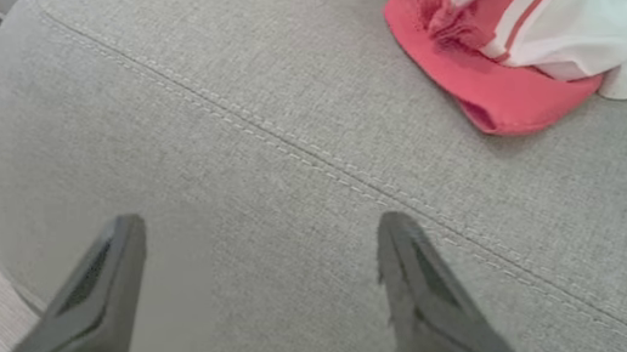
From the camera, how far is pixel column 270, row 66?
approximately 32.7 cm
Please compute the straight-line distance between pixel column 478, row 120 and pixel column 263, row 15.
approximately 14.6 cm
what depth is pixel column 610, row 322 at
approximately 25.7 cm
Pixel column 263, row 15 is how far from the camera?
approximately 35.8 cm
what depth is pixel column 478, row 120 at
approximately 29.6 cm
